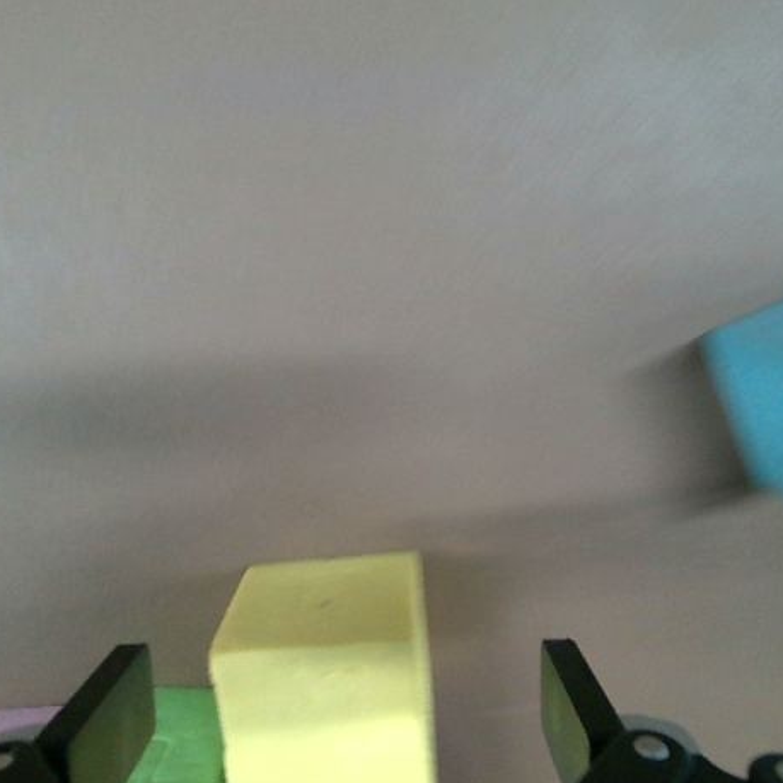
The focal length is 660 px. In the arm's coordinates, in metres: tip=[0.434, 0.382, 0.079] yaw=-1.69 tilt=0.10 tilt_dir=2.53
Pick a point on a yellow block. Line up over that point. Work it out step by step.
Yellow block: pixel (318, 661)
Where the gripper would land: (371, 525)
Offset right in the picture ≈ -0.011 m
Offset up in the picture ≈ -0.014 m
Picture right, in the arm's axes = (cos(yaw), sin(yaw)) = (cos(-1.69), sin(-1.69)) = (-0.119, -0.993)
Picture up, in the arm's axes = (-sin(yaw), cos(yaw)) = (0.993, -0.119)
Move = offset right * picture right + offset up * picture up = -0.011 * (-0.119, -0.993) + (-0.014) * (0.993, -0.119) = (-0.013, 0.013) m
New position = tip + move = (0.434, 0.382) + (-0.013, 0.013) = (0.421, 0.395) m
Distance to move = sqrt((-0.013)^2 + 0.013^2) = 0.018 m
Lined up before the move (within 0.02 m)? 0.018 < 0.02, so yes
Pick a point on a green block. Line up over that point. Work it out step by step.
Green block: pixel (174, 780)
Where the gripper would land: (371, 525)
Offset right in the picture ≈ -0.061 m
Offset up in the picture ≈ -0.067 m
Picture right, in the arm's axes = (cos(yaw), sin(yaw)) = (cos(-1.69), sin(-1.69)) = (-0.119, -0.993)
Picture up, in the arm's axes = (-sin(yaw), cos(yaw)) = (0.993, -0.119)
Move = offset right * picture right + offset up * picture up = -0.061 * (-0.119, -0.993) + (-0.067) * (0.993, -0.119) = (-0.059, 0.069) m
New position = tip + move = (0.434, 0.382) + (-0.059, 0.069) = (0.375, 0.451) m
Distance to move = sqrt((-0.059)^2 + 0.069^2) = 0.091 m
Lined up before the move (within 0.02 m)? 0.091 >= 0.02, so no
